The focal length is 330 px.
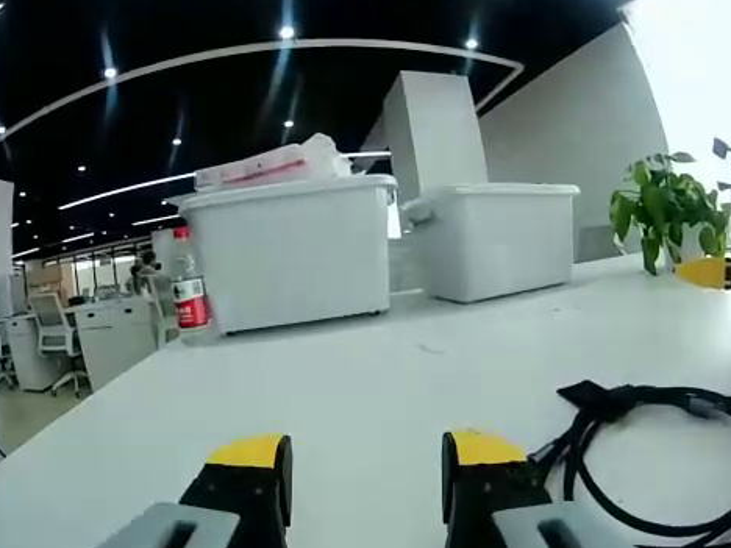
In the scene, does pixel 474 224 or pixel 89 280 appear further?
pixel 89 280

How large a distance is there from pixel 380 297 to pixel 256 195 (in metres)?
0.303

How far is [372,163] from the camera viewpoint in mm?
5171

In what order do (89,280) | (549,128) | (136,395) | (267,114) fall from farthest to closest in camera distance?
(89,280) → (267,114) → (549,128) → (136,395)

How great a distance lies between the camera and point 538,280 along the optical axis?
0.671 meters

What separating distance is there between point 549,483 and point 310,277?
0.533 metres

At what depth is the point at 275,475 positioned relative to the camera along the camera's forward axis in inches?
2.99

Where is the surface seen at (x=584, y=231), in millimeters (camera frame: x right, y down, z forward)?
(2002, -390, 2526)

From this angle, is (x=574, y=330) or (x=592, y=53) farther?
(x=592, y=53)

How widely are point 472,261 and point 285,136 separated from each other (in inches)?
163.51

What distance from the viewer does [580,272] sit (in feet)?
2.813

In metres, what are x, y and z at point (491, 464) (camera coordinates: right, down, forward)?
(0.037, 0.056, 0.081)

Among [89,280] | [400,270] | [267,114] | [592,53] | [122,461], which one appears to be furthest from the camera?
[89,280]

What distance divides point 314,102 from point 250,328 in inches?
140.94

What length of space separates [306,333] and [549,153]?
10.941 feet

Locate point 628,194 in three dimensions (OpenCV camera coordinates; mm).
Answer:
(722, -221, 676)

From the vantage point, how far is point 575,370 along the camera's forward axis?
24.9 cm

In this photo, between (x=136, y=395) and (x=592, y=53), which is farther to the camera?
(x=592, y=53)

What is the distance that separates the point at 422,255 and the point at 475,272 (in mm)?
165

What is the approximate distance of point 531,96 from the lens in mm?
2929

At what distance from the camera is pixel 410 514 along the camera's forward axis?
0.127 metres

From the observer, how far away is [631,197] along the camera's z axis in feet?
2.156

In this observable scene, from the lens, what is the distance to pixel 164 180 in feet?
14.285
